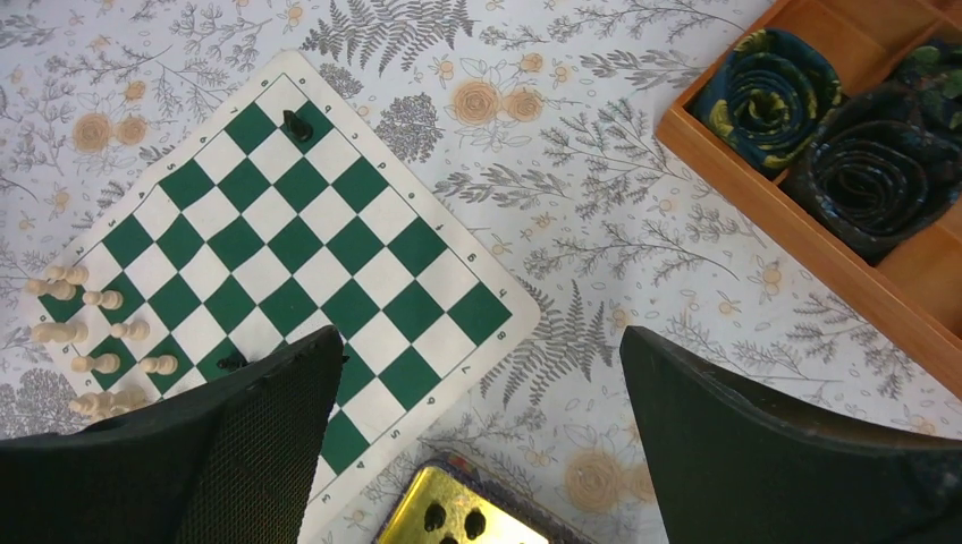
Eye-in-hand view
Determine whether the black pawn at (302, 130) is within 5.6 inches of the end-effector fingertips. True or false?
false
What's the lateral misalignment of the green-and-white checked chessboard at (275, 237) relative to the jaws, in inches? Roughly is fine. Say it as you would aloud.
seven inches to the left
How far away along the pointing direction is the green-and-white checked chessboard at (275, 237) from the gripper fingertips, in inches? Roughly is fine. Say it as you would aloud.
eight inches
